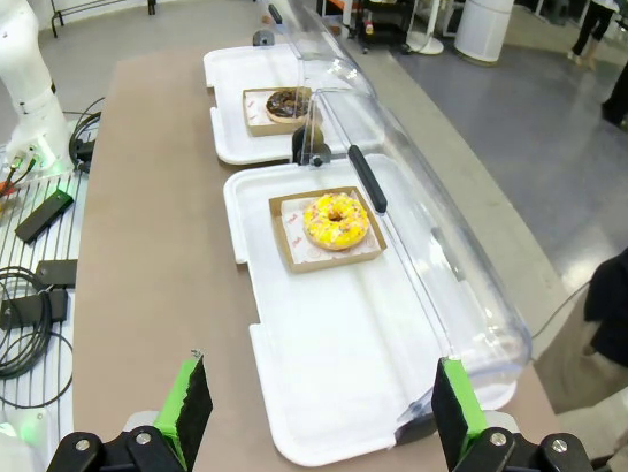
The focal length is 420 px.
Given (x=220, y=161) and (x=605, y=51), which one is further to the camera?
(x=605, y=51)

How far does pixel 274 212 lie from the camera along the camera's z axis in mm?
620

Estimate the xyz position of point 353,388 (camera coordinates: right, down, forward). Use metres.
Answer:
(0.047, 0.178, 0.468)

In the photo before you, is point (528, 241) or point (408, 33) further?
point (408, 33)

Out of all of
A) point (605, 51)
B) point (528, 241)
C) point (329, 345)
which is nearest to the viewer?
point (329, 345)

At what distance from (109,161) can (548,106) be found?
3.121 meters

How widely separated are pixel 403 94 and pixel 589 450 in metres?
2.252

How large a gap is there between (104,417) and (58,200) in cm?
58.9

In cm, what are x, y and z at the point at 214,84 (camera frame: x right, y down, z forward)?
(-21.3, -33.0, 85.3)

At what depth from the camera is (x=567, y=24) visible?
419.8 cm

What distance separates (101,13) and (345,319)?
417.9 centimetres

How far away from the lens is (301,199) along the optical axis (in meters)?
0.636

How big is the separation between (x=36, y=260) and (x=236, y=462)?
62.0 centimetres

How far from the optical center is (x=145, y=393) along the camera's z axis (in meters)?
0.452

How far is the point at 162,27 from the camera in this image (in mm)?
3027

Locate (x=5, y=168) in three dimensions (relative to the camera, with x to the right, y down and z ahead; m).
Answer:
(-0.803, -0.187, 0.876)

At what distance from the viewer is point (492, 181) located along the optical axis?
2102mm

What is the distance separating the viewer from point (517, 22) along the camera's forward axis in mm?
4041

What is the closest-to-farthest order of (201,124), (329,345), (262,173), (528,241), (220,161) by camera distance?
(329,345)
(262,173)
(220,161)
(201,124)
(528,241)

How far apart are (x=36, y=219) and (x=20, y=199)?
0.397 ft

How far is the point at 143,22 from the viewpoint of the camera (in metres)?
3.118

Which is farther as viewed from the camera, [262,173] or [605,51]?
[605,51]

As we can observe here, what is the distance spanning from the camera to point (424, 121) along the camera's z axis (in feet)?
7.876
